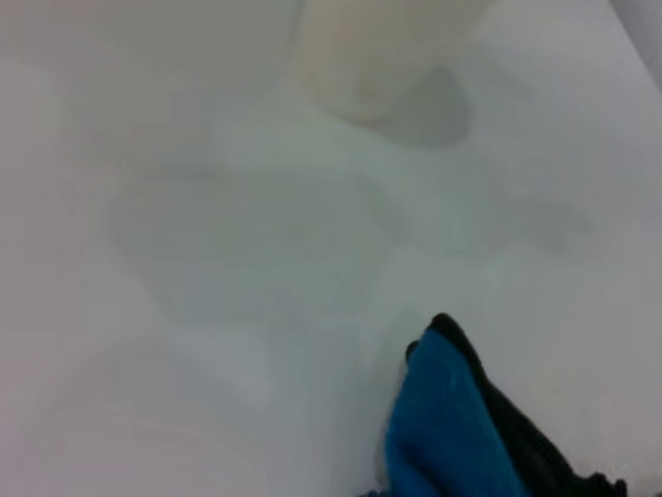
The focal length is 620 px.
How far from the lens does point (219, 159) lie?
0.232 meters

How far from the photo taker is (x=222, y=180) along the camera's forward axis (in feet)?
0.747

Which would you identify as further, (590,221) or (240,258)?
(590,221)

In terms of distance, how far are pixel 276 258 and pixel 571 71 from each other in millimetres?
234

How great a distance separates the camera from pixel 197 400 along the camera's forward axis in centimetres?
18.7

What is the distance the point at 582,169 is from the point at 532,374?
128 millimetres

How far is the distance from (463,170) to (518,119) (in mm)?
58

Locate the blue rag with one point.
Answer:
(445, 435)

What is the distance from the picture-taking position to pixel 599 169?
1.064 ft

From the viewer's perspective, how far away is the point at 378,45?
228 millimetres

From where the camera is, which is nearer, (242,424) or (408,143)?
(242,424)

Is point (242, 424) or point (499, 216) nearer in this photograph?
point (242, 424)

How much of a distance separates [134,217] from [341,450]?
3.93 inches

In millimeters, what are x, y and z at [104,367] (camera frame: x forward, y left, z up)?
(182, 67, -34)

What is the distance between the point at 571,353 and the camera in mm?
254

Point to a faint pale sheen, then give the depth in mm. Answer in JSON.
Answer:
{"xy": [259, 228], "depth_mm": 223}

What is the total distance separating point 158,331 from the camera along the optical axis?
192 mm

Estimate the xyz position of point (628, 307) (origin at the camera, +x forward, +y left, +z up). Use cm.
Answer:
(28.1, -12.9, -2.5)

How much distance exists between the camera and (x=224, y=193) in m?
0.225
